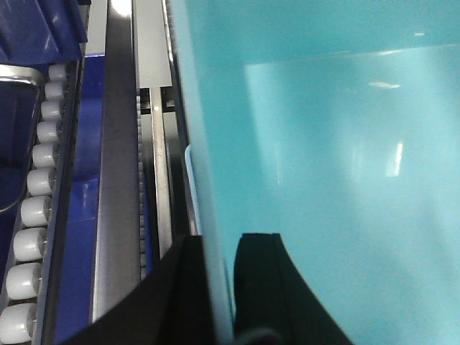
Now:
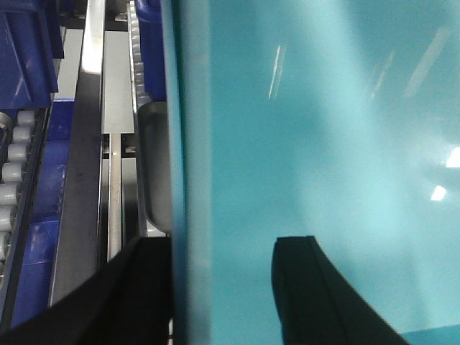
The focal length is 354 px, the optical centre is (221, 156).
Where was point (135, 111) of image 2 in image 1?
[171, 60]
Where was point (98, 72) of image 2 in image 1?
[128, 16]
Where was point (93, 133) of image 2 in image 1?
[127, 86]
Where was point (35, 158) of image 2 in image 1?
[70, 116]
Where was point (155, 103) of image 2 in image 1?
hidden
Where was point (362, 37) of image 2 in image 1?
out of view
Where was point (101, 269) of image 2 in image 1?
on the gripper
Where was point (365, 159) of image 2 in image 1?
out of view
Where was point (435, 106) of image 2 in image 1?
out of view
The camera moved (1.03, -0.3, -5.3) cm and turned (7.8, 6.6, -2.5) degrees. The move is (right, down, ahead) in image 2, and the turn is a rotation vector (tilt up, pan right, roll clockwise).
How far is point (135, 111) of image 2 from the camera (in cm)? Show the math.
In image 1: (171, 60)
Lens distortion: small
Without the rotation = (171, 60) rotated by (-7.8, -6.6, 2.5) degrees = (134, 106)
Disparity in y = 106 - 111 = -5 px, too small to triangulate
Depth ≈ 57.3 cm
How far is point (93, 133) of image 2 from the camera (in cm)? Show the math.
In image 1: (127, 86)
Lens distortion: small
Without the rotation = (127, 86) rotated by (-7.8, -6.6, 2.5) degrees = (86, 128)
Disparity in x = 86 - 93 = -7 px, too small to triangulate
Depth ≈ 49.7 cm
